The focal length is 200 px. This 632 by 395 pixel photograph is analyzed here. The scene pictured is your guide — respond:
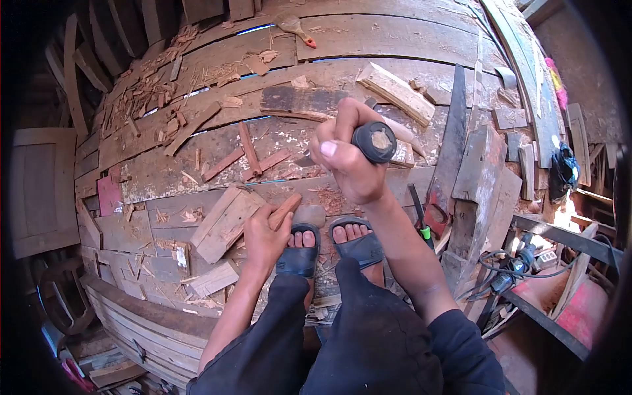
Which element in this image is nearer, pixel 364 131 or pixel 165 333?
pixel 364 131

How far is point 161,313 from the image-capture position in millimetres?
521

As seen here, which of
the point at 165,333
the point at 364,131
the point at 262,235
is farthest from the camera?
the point at 165,333

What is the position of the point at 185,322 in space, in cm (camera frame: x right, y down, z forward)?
(-49.8, 46.8, 50.9)

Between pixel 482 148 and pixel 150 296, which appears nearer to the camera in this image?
pixel 482 148

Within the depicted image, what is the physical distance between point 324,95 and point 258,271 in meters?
0.424

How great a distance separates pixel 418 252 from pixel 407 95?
400mm

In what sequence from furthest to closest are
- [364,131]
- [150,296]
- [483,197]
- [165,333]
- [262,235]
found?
1. [150,296]
2. [165,333]
3. [483,197]
4. [262,235]
5. [364,131]

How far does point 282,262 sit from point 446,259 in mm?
463

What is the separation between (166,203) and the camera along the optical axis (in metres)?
0.534

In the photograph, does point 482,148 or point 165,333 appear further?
point 165,333

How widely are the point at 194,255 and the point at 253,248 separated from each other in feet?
1.142

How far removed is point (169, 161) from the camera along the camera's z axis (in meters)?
0.517

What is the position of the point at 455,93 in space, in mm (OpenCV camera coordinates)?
(410, -312, 458)

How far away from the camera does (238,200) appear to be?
1.552 ft

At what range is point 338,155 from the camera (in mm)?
159

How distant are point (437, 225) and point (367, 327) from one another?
0.450 metres

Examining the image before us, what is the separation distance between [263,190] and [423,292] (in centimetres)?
44.1

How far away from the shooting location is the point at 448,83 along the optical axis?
1.498 feet

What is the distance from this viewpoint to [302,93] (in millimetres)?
459

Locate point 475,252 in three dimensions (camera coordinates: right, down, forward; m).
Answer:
(0.416, 0.154, 0.412)

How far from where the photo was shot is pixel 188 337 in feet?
1.501

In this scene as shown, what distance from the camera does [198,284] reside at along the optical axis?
537mm
